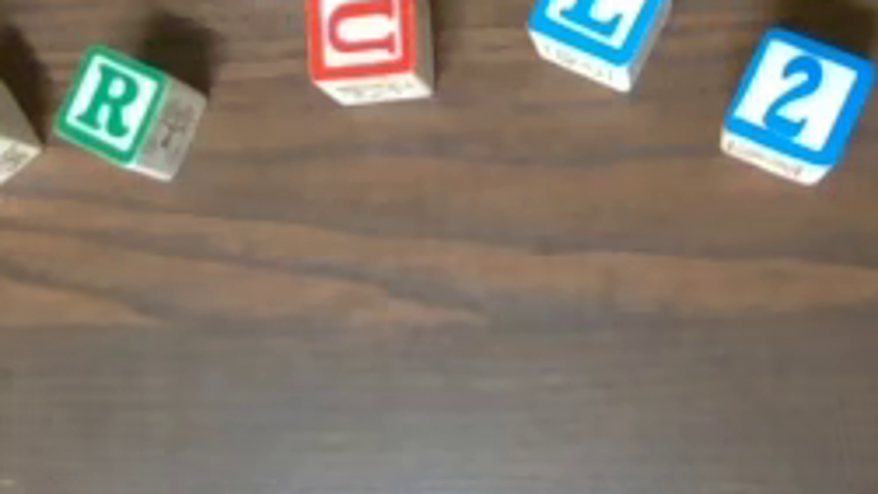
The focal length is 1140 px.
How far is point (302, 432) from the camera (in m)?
0.354
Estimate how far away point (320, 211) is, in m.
0.354
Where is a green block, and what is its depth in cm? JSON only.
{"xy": [120, 92], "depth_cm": 33.9}
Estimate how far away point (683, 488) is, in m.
0.325
